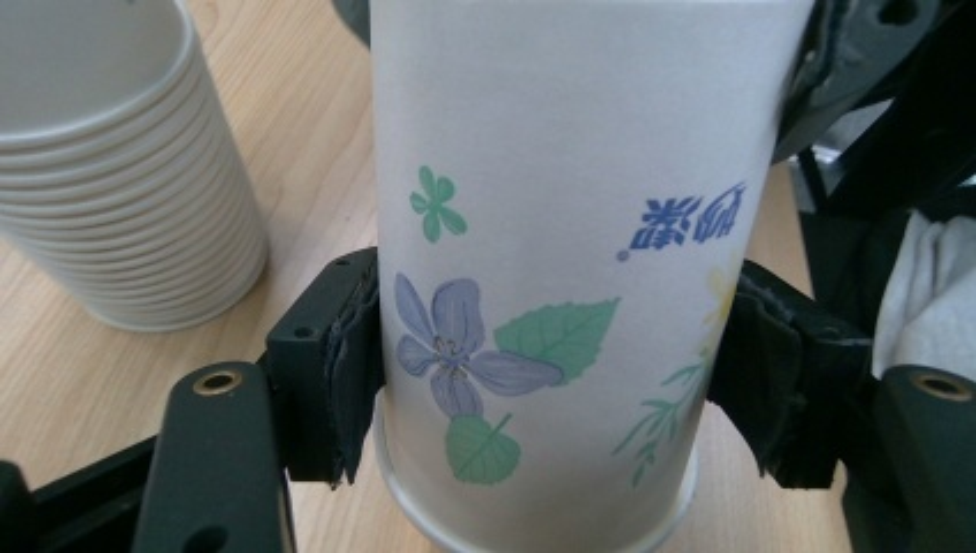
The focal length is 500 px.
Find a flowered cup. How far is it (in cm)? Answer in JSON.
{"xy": [578, 120], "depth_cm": 5.4}
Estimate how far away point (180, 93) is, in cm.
13.2
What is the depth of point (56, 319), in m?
0.184
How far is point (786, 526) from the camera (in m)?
0.181
